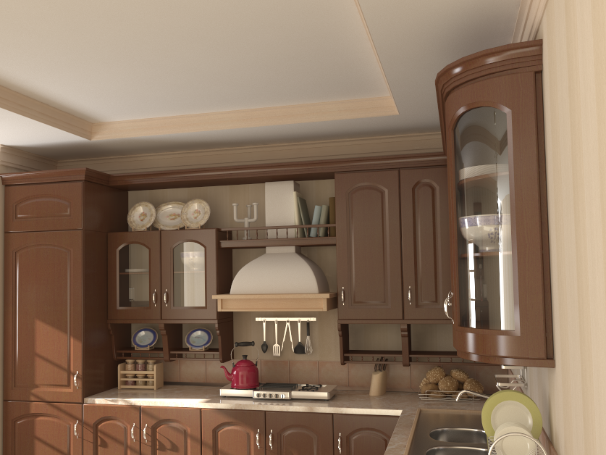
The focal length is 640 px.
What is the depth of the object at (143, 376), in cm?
446.3
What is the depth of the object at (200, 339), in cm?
440.3
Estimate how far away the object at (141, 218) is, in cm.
450.2
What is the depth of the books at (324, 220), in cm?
421.2
